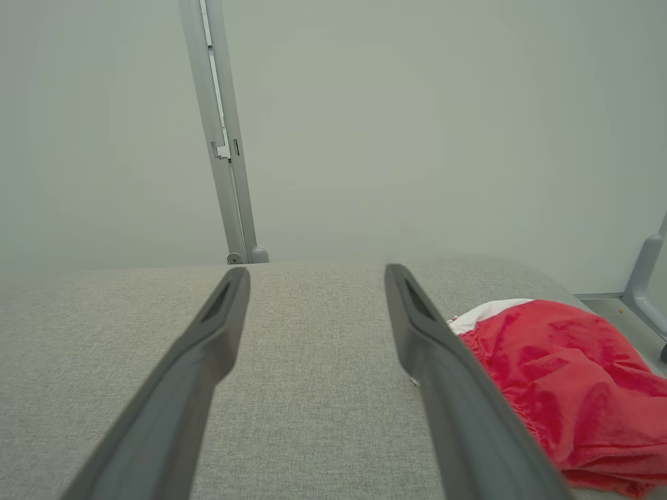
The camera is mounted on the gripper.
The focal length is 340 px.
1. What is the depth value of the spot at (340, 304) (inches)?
15.6 in.
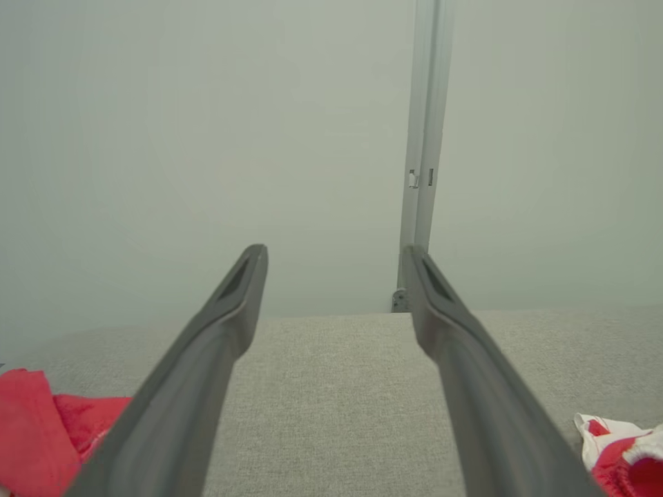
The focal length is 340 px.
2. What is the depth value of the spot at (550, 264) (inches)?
30.2 in.
